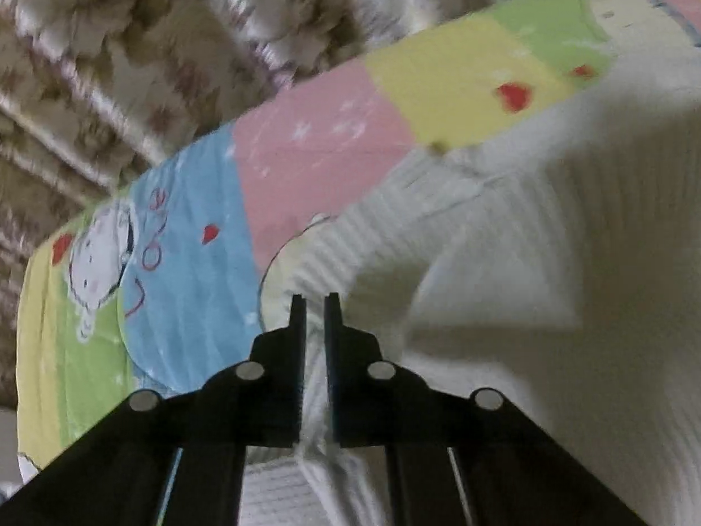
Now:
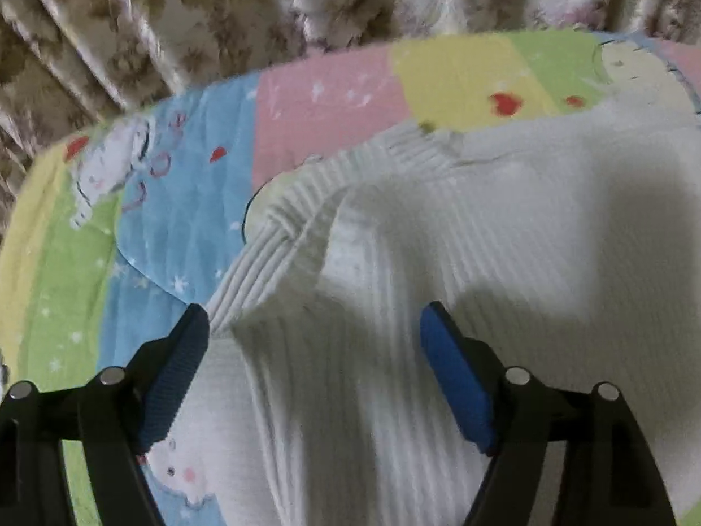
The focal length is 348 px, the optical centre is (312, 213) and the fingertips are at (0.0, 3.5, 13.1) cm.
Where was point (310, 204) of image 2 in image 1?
[334, 283]
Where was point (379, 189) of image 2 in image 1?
[411, 241]
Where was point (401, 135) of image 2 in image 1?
[414, 168]
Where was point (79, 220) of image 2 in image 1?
[84, 332]
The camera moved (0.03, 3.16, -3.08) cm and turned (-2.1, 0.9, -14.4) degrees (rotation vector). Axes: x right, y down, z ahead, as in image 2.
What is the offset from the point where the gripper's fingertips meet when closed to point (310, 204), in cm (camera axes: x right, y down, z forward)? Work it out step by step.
Match in image 1: (334, 283)
Lens distortion: small
Corrected for the turn = (334, 283) rotated by (2.1, -0.9, 14.4) degrees = (312, 272)
Disparity in y = 272 − 204 = 68 px
Pixels from centre = 272 − 213 = 59 px
Depth = (focal length × move down − pixels from centre × move ahead) ÷ disparity = (348 × 3.16 − 59 × (-3.08)) ÷ 68 = (1099.68 − (-181.72)) ÷ 68 = 1281.4 ÷ 68 = 18.8 cm
Right of the camera = (x − centre x) × depth ÷ focal length = (310 − 312) × 18.8 ÷ 348 = -0.1 cm
Down from the camera = (y − centre y) × depth ÷ focal length = (204 − 213) × 18.8 ÷ 348 = -0.5 cm
Offset = (right, down, depth) − fingertips = (-0.1, -0.5, 18.8) − (0.0, 3.5, 13.1) = (-0.1, -4.0, 5.7) cm
Would closing now pinch that exact spot? no
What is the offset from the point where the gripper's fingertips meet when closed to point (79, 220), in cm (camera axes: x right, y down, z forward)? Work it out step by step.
Match in image 1: (84, 332)
Lens distortion: too large to triangulate
Depth by eye ≈ 25.5 cm
Right of the camera ≈ -20.4 cm
Down from the camera ≈ 0.6 cm
Offset = (right, down, depth) − fingertips = (-20.4, 0.6, 25.5) − (0.0, 3.5, 13.1) = (-20.4, -2.9, 12.4) cm
Would closing now pinch that exact spot? no
